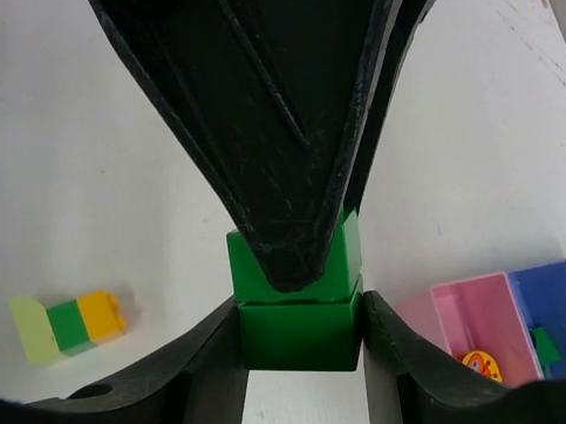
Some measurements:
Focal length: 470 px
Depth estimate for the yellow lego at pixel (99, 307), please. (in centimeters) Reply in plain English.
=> The distance between the camera and the yellow lego at pixel (99, 307) comes out to 32.3 centimetres.
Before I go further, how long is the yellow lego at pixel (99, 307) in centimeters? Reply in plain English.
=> The longest measurement of the yellow lego at pixel (99, 307) is around 3.5 centimetres.
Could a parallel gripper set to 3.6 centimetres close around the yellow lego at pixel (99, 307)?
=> yep
